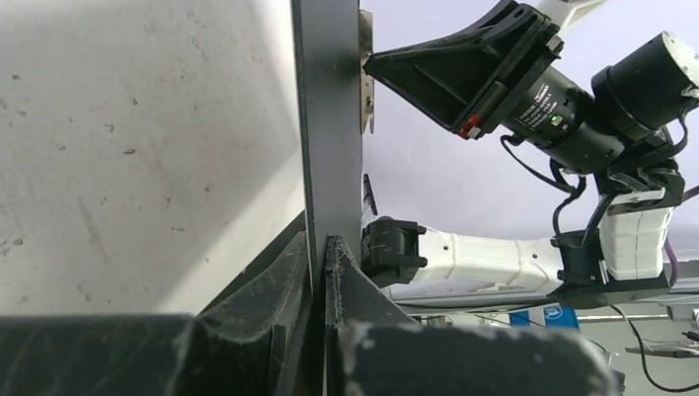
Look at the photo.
From the lens, the spot at [102, 34] is about 32.3 cm away.
The picture puts the spot at [518, 242] at a depth of 58.3 cm.
The range from the camera to the spot at [149, 211] is 34.5 cm.
The picture puts the spot at [255, 295] at a depth of 8.8 cm.
Looking through the camera, the spot at [45, 43] is about 27.9 cm away.
Measured from the camera, the spot at [566, 4] is 30.4 cm away.
